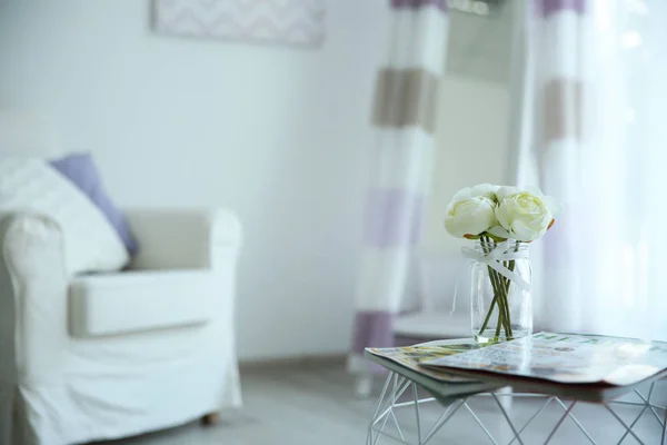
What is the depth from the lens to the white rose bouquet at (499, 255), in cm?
119.3
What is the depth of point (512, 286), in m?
1.235
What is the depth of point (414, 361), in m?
1.156
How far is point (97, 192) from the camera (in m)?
2.309
